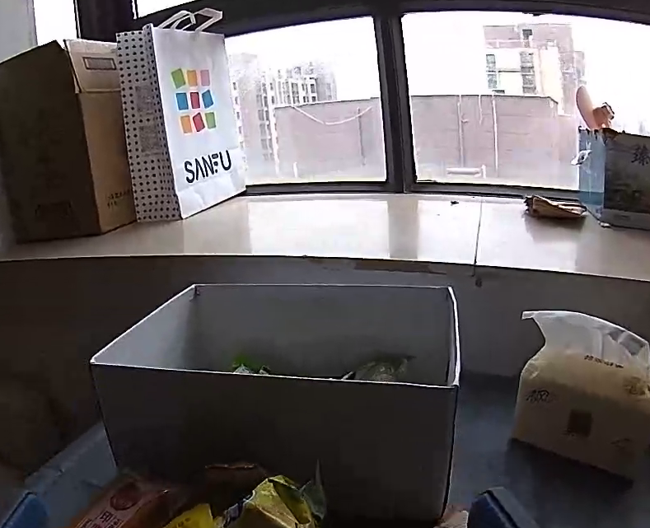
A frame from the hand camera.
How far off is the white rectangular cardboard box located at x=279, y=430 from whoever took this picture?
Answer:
around 0.350m
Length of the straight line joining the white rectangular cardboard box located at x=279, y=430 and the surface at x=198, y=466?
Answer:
around 0.086m
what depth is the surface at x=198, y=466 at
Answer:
around 0.376m
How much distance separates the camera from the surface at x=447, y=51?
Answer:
around 1.023m
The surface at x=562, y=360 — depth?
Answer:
around 0.417m
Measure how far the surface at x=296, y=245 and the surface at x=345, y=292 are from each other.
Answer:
around 0.164m
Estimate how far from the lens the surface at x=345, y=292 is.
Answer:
around 0.529m
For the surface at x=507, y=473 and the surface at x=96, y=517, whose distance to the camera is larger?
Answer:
the surface at x=507, y=473
